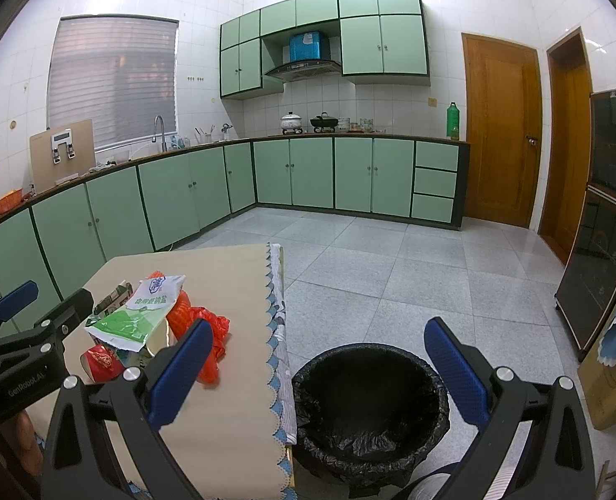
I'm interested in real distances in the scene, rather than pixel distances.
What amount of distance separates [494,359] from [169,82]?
320.2cm

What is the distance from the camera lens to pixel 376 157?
2.001 m

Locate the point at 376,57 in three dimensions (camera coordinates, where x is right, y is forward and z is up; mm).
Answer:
(567, 1678, 1658)

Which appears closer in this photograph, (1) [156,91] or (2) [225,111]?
(1) [156,91]

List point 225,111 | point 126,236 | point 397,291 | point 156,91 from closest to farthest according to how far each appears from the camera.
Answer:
point 397,291 < point 126,236 < point 156,91 < point 225,111

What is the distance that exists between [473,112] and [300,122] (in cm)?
179.3

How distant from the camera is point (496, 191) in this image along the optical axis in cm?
202.4

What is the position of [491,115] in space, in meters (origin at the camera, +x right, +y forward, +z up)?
(1.760, 1.740, 1.309)

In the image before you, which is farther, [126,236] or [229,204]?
[229,204]

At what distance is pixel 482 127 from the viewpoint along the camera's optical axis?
184.5 centimetres

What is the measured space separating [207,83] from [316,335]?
2.821 m

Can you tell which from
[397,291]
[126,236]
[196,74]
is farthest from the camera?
[196,74]

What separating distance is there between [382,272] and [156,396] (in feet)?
4.799

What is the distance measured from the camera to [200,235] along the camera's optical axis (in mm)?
2136

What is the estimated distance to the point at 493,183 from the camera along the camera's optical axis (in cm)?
201.5

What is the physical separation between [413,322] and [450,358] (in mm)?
1084

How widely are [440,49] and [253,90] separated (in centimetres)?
202.3

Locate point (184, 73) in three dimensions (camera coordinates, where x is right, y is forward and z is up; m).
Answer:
(-1.320, 1.972, 1.836)

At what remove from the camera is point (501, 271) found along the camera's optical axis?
131.2cm

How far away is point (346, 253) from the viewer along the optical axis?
1684 mm

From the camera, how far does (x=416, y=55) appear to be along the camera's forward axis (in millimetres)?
1525

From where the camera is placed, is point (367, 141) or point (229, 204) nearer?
point (367, 141)

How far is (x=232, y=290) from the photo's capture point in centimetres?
47.5
